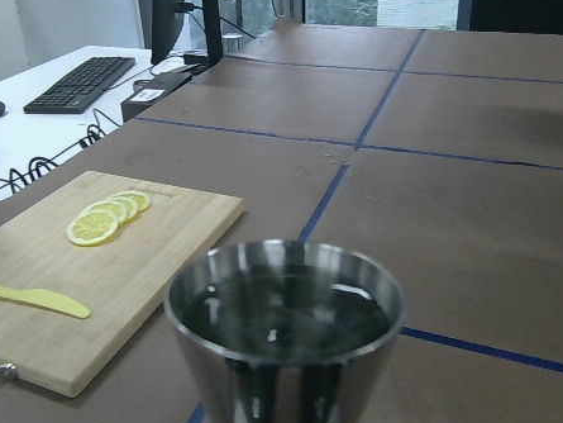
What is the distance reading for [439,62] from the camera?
1278mm

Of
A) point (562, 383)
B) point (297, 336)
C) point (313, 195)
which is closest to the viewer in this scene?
point (297, 336)

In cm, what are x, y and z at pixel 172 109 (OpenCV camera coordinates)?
(-19.8, -18.6, 105.3)

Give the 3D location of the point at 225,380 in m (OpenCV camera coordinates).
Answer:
(-0.013, 0.038, 0.134)

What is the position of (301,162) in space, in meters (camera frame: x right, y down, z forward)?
(0.029, -0.070, 0.847)

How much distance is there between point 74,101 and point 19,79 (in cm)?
35.6

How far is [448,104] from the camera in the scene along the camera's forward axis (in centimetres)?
104.5

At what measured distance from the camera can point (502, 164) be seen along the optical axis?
0.833 metres

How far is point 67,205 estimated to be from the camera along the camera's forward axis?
0.702 m

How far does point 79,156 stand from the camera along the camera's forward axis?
87.2 centimetres

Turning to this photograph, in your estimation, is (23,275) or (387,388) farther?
(23,275)

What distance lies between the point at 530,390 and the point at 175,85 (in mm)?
997

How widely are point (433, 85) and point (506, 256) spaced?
0.581 meters

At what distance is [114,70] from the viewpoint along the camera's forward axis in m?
1.581

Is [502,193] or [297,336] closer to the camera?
[297,336]

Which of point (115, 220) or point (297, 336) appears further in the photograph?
point (115, 220)

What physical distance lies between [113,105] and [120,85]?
6.07 inches

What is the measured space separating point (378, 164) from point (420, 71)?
1.542 feet

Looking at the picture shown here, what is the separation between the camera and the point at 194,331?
0.158m

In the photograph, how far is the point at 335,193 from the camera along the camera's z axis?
2.510 ft

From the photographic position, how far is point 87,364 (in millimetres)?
473

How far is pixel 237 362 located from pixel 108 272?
0.482 metres

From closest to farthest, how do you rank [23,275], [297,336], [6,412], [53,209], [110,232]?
[297,336] → [6,412] → [23,275] → [110,232] → [53,209]
